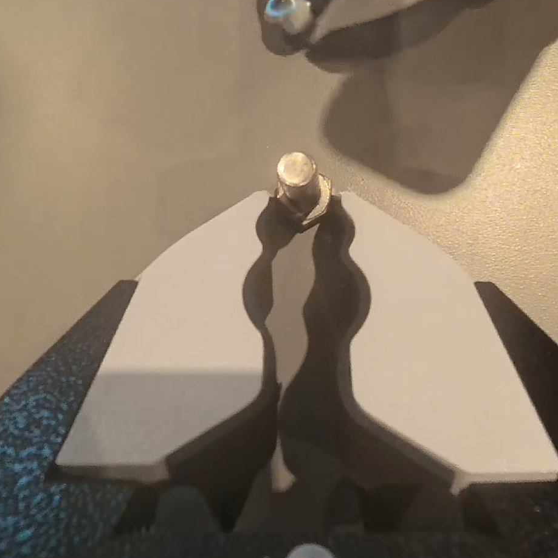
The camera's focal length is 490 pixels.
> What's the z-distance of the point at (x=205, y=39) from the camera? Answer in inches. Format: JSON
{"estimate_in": 6.1}
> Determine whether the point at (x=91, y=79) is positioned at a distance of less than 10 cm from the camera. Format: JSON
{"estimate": false}
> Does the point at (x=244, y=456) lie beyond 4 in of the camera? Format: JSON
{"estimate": false}
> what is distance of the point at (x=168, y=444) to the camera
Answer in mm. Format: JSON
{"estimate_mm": 69}
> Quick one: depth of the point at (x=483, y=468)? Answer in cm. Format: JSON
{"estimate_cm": 6.5}
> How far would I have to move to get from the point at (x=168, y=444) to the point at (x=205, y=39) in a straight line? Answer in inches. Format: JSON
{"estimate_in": 5.2}
